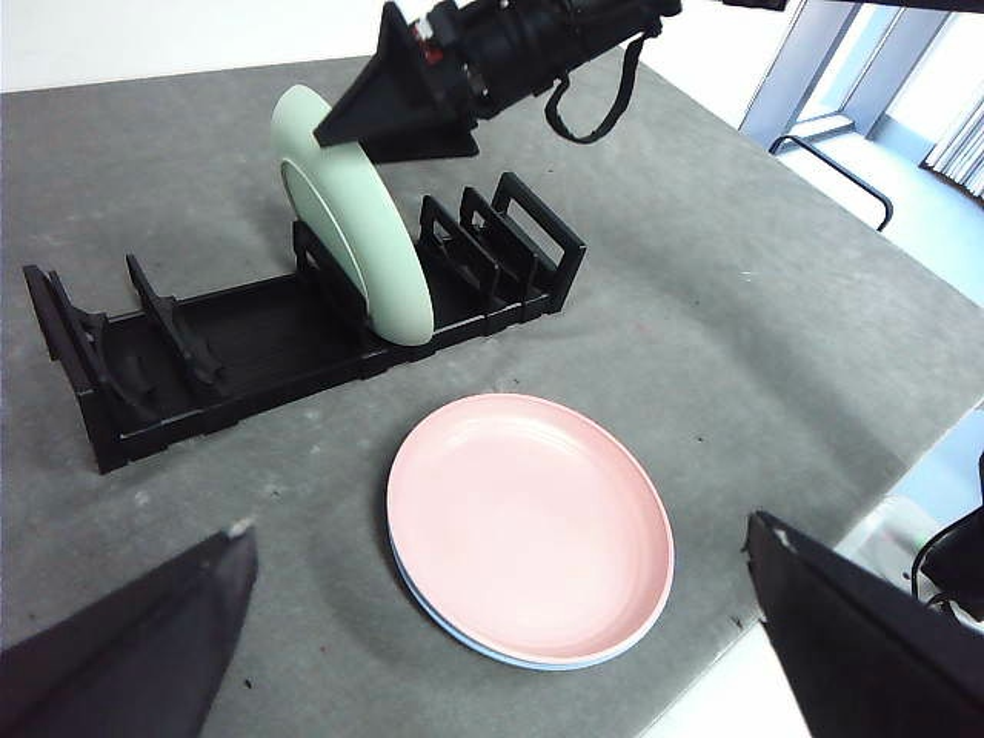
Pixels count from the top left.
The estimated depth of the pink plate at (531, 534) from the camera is 48.5 centimeters.
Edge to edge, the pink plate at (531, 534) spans 19.9 centimeters.
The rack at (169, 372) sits 50.5 centimeters from the camera.
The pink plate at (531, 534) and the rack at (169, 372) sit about 28.3 centimeters from each other.
